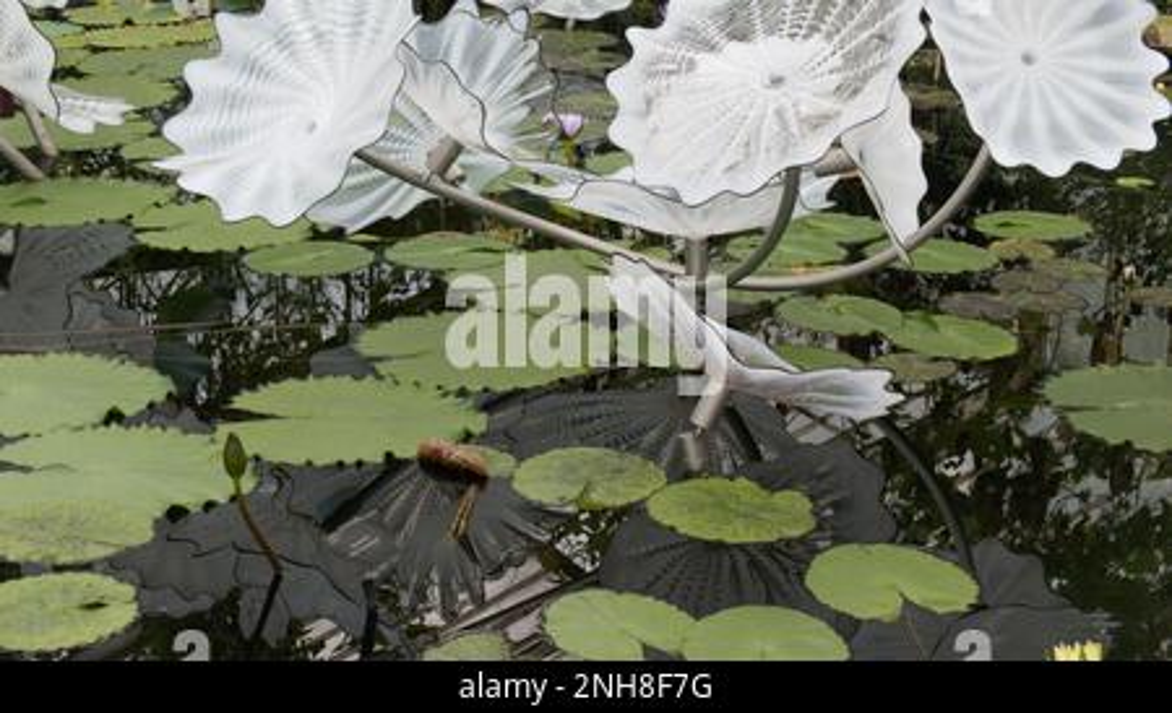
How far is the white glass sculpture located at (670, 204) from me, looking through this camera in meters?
3.76

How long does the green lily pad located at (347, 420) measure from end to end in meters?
0.38

